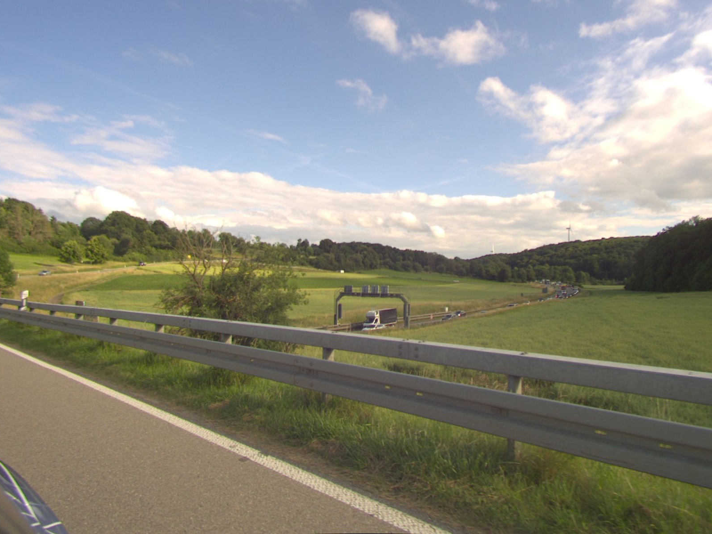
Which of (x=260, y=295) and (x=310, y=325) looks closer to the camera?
(x=260, y=295)

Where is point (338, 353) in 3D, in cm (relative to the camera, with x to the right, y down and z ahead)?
(-168, 815, 4282)

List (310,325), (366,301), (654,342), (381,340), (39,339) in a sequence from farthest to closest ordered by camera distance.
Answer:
(310,325) → (366,301) → (381,340) → (654,342) → (39,339)

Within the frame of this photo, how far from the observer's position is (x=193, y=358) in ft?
67.8

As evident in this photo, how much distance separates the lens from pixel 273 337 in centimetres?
2102

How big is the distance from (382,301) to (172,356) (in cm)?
4803

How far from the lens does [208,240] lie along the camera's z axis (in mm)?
22791

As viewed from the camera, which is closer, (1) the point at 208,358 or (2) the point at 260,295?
(1) the point at 208,358

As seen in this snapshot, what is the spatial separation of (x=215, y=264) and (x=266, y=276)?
2.84 m

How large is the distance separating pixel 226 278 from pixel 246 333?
12.3ft

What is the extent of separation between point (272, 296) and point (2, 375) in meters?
13.9

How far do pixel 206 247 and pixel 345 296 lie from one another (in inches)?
2000

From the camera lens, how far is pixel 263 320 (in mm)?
19901

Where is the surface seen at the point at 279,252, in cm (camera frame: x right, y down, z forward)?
(-385, -71, 2243)

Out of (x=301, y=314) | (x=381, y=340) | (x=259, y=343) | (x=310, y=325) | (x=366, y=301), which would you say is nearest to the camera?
(x=259, y=343)

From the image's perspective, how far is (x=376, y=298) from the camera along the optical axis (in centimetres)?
6879

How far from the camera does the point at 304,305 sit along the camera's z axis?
22.7m

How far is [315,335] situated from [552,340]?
34775 millimetres

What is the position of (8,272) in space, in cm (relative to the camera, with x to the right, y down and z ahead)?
(-5794, 85, 7554)

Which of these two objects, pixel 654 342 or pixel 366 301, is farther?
pixel 366 301

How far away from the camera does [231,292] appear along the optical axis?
22.5 metres

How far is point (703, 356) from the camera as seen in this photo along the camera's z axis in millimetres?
34755

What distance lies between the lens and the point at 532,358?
123 feet
